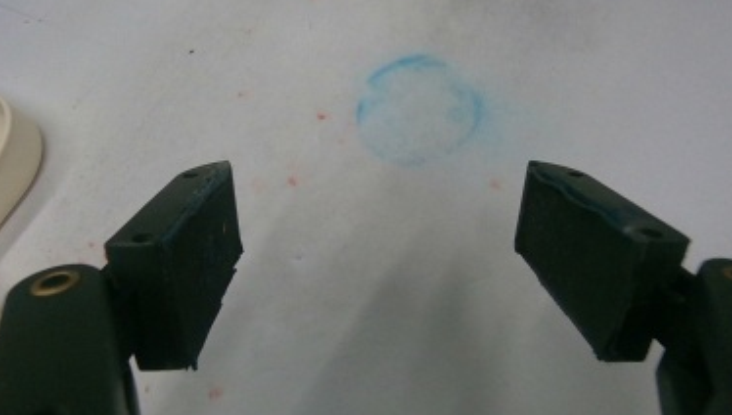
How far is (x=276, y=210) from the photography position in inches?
5.90

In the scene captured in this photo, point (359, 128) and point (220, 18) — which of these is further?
point (220, 18)

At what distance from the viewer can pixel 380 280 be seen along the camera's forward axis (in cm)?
13.1

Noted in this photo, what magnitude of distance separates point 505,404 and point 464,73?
0.111 metres

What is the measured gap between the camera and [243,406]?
12.3cm

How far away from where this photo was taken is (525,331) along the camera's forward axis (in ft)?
0.381

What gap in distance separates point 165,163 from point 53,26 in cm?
14.3

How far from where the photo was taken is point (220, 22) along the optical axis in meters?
0.203

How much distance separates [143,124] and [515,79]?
15.5 cm

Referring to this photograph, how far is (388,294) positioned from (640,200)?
0.079 metres

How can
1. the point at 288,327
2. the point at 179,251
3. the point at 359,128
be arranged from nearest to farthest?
1. the point at 179,251
2. the point at 288,327
3. the point at 359,128

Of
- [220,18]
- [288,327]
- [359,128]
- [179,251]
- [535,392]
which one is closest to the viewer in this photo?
[179,251]

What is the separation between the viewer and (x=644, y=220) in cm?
7.7

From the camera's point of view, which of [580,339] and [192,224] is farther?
[580,339]

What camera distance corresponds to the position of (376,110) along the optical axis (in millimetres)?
159

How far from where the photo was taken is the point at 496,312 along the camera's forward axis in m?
0.120

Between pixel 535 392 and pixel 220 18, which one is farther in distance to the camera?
pixel 220 18

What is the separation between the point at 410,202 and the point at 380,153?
0.022 metres

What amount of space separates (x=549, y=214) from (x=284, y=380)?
8.7 centimetres

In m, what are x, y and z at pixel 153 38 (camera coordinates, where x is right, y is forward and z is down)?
(-0.107, 0.210, -0.085)

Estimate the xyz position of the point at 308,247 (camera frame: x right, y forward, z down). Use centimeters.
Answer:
(-1.9, 14.1, 1.3)

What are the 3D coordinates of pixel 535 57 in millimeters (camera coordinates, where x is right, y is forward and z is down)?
(60, 154, -53)

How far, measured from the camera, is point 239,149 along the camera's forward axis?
16.6 centimetres
